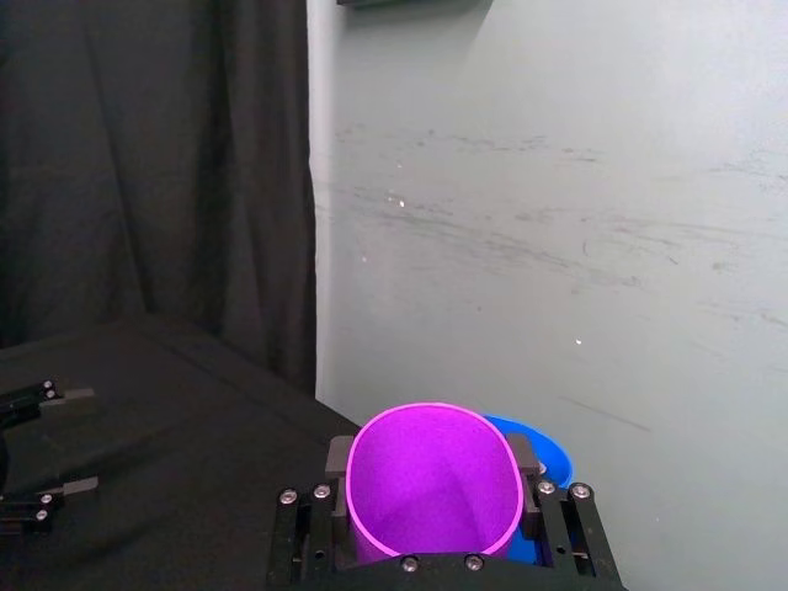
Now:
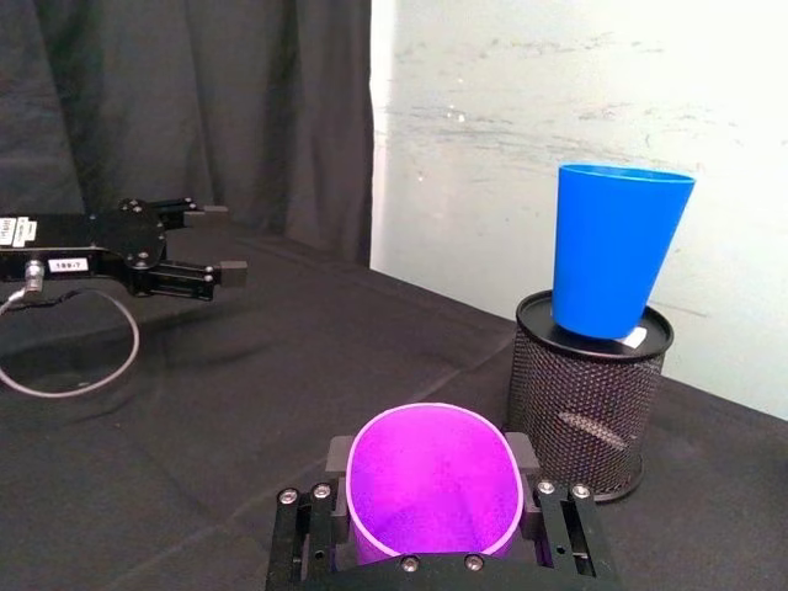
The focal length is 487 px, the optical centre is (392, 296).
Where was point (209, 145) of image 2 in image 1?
[135, 237]
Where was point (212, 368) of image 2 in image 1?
[77, 573]
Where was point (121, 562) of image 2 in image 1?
out of view
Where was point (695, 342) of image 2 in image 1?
[638, 460]
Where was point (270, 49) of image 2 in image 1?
[199, 135]
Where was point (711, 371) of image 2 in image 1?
[655, 484]
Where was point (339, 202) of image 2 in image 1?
[280, 282]
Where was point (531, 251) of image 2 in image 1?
[474, 344]
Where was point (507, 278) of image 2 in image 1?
[453, 368]
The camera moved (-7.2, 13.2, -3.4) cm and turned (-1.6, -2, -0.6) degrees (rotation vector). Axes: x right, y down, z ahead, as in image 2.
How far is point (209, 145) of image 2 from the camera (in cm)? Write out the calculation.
Match in image 1: (135, 237)
Lens distortion: small
Without the rotation = (135, 237) rotated by (1.6, 2, 0.6) degrees = (156, 222)
Shift in y = 222 − 145 = 77 px
Pixels from centre = 222 − 296 = -74 px
Depth = (focal length × move down − pixels from centre × move ahead) ÷ shift = (487 × 13.2 − (-74) × (-3.4)) ÷ 77 = (6428.4 − 251.6) ÷ 77 = 6176.8 ÷ 77 = 80.2 cm
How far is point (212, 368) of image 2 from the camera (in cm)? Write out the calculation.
Match in image 1: (77, 573)
Lens distortion: small
Without the rotation = (77, 573) rotated by (1.6, 2, 0.6) degrees = (102, 547)
Shift in y = 547 − 368 = 179 px
Pixels from centre = 547 − 296 = 251 px
Depth = (focal length × move down − pixels from centre × move ahead) ÷ shift = (487 × 13.2 − 251 × (-3.4)) ÷ 179 = (6428.4 − (-853.4)) ÷ 179 = 7281.8 ÷ 179 = 40.7 cm
